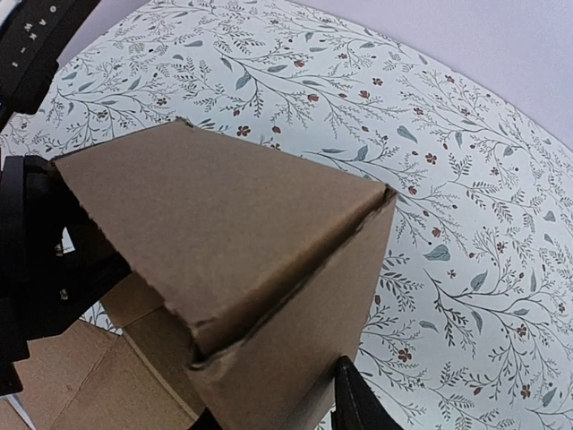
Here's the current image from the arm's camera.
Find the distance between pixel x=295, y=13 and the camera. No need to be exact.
Looks like 47 centimetres.
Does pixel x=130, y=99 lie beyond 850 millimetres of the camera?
no
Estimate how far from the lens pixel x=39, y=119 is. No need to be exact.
Depth: 35 centimetres.
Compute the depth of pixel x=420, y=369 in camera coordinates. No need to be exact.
Estimated at 25 centimetres.
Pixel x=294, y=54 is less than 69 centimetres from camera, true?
yes
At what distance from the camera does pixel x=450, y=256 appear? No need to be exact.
Roughly 30 centimetres.
